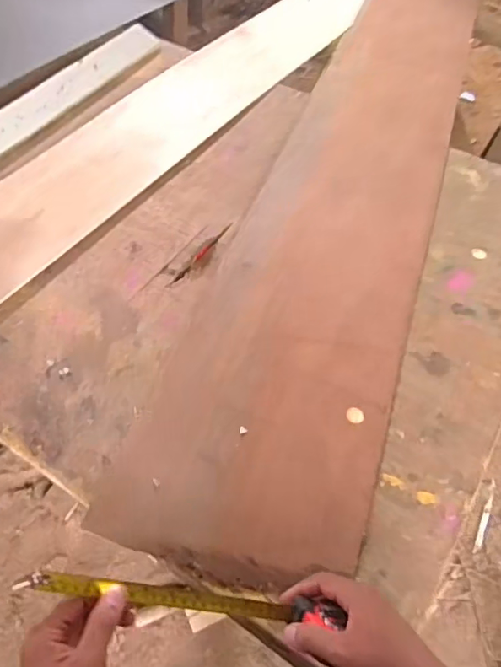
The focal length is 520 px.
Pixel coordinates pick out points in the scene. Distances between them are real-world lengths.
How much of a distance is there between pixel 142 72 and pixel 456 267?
1.041m

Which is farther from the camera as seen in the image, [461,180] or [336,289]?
[461,180]

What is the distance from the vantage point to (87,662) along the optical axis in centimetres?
40.0

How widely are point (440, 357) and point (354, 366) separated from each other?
0.169 meters

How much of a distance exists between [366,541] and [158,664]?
0.958 meters

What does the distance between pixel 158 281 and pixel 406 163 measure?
0.688 meters

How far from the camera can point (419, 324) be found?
1.021m

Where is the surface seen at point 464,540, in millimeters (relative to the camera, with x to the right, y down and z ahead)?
(627, 609, 1523)

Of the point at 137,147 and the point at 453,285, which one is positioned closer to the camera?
the point at 453,285

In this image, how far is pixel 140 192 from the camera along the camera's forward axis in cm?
123.9

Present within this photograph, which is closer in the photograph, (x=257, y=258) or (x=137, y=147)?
(x=257, y=258)

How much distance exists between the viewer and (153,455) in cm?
82.3

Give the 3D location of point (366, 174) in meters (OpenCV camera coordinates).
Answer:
(0.280, -0.384, 1.289)

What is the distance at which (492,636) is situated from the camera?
4.499 feet

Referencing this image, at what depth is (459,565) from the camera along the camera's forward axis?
1.488 meters

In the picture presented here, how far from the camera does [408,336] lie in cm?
100.2

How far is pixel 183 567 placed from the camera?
720 millimetres

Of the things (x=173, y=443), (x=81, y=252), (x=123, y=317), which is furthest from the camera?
(x=81, y=252)

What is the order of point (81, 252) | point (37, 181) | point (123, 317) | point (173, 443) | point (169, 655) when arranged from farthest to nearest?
point (169, 655) > point (37, 181) > point (81, 252) > point (123, 317) > point (173, 443)

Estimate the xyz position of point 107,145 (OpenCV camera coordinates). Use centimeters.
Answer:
(-36.0, -47.2, 133.2)

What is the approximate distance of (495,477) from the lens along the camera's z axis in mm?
1677

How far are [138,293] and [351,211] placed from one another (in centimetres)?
52.7

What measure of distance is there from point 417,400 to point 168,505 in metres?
0.457
